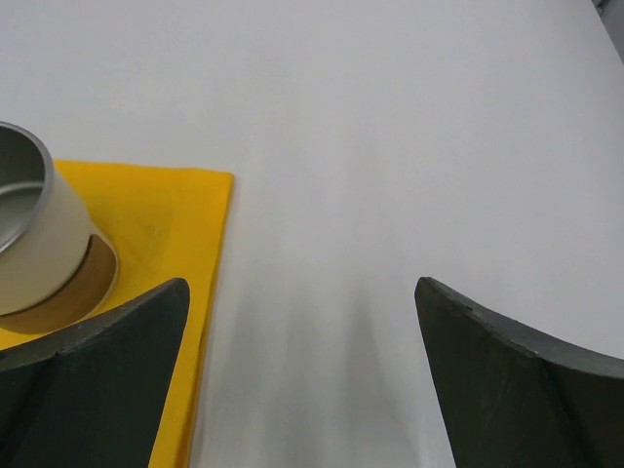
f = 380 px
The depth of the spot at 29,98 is 284 millimetres.
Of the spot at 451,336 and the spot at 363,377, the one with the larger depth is the spot at 363,377.
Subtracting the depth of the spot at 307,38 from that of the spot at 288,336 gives -127 millimetres.
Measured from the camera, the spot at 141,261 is 221 millimetres away.
